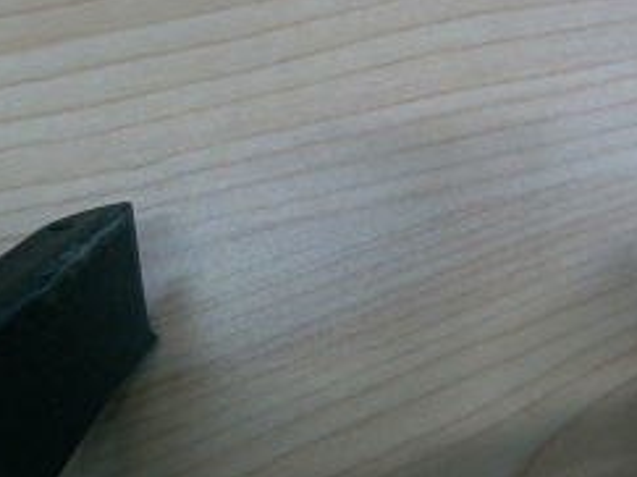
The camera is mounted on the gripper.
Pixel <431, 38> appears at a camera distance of 15.6 centimetres.
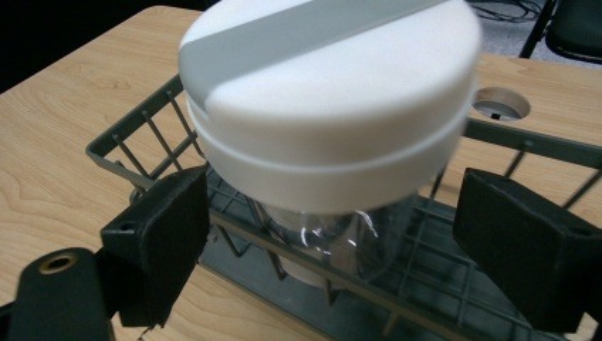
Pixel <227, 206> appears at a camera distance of 20.5 centimetres.
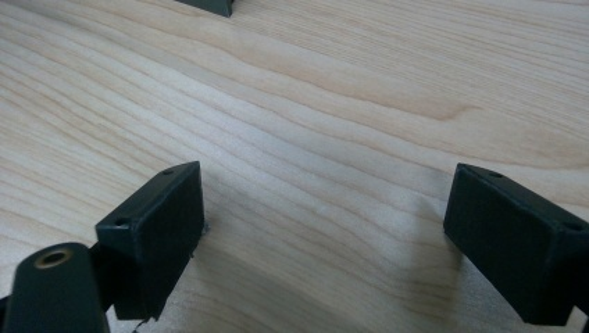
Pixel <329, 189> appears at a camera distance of 10.9 centimetres.
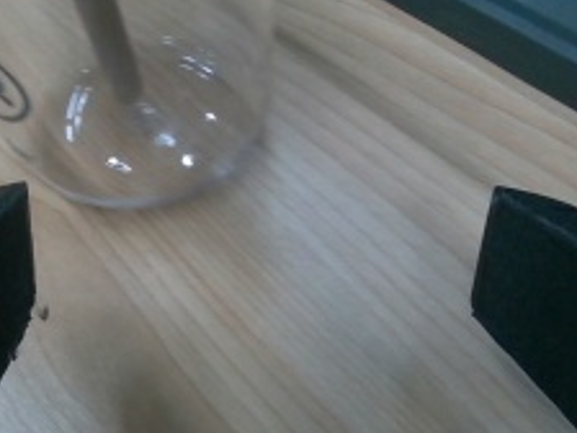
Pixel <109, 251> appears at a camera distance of 13.7 centimetres.
